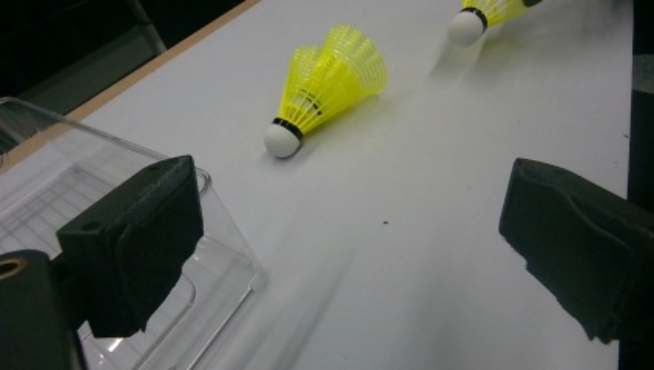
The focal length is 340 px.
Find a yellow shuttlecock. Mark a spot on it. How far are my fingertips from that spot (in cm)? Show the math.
Where the fingertips would meet: pixel (357, 204), depth ≈ 11.2 cm
Yellow shuttlecock: pixel (337, 73), depth ≈ 25.4 cm
Ahead = object depth − fingertip depth = 25.4 − 11.2 = 14.2 cm
Right of the fingertips ≈ -0.2 cm
Down from the fingertips ≈ -9.1 cm
Total distance = √(ahead² + right² + down²) = √(14.2² + (-0.2)² + (-9.1)²) = 16.9 cm
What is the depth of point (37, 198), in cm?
29.1
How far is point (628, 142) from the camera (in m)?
0.202
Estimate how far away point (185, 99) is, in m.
0.371
